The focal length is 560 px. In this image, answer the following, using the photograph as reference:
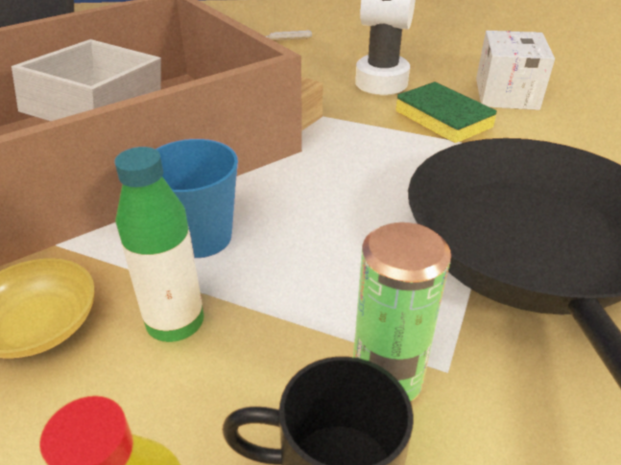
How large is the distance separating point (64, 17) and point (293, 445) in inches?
25.24

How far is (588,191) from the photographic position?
1.926 feet

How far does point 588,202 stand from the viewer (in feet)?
1.92

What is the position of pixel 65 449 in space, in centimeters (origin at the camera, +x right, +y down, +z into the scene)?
(-8.5, 7.6, 19.0)

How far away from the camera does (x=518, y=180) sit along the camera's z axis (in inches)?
24.24

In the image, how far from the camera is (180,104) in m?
0.54

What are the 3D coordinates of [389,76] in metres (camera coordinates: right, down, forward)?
(0.108, -0.215, 0.772)

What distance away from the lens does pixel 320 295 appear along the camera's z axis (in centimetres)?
49.0

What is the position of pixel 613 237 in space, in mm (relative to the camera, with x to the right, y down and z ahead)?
(291, 5, 546)

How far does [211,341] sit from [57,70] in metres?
0.40

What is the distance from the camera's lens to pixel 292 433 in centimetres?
35.7

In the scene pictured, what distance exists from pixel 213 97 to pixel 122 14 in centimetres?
28.7

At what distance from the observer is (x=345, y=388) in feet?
1.18

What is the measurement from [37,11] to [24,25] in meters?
0.18

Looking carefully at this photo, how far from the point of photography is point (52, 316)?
46.4 cm

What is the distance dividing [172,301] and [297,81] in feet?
1.01

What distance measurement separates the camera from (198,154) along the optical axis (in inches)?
21.04
